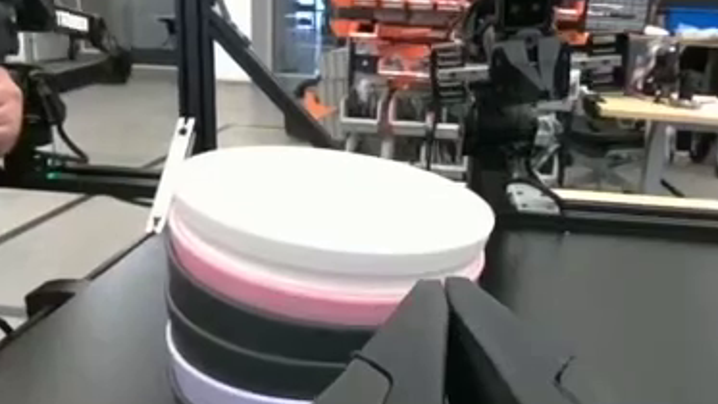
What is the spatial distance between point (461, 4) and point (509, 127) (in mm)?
1625

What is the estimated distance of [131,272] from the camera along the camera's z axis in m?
0.599

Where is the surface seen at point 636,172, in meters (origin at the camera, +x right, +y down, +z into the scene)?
(1.414, -0.152, 3.119)

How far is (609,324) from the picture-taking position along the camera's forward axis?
51.6 centimetres

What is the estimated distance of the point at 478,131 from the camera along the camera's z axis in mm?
722

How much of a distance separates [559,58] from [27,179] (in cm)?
68.7

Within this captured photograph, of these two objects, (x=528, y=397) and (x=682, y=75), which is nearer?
(x=528, y=397)

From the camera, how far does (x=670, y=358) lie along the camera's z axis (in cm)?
46.3

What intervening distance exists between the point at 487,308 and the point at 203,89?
2.334 feet

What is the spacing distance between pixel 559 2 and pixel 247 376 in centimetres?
46.9

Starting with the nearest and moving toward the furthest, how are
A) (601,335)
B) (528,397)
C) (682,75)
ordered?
(528,397) < (601,335) < (682,75)

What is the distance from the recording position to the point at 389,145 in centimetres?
235.1

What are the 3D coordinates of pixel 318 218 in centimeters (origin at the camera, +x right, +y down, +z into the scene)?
(-1.6, 0.7, 25.8)

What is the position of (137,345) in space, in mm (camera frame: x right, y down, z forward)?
(-166, 108, 476)

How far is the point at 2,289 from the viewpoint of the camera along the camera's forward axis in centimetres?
231.7

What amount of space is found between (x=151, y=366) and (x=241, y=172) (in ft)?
0.720

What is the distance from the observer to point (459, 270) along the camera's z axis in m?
0.256

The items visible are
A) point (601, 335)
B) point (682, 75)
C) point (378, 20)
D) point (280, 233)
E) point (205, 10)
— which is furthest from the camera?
point (682, 75)

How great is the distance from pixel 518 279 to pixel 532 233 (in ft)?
0.464

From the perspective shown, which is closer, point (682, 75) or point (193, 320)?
point (193, 320)

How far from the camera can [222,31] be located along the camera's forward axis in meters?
0.734

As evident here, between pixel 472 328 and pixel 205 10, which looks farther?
pixel 205 10

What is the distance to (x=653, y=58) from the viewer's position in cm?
274.7
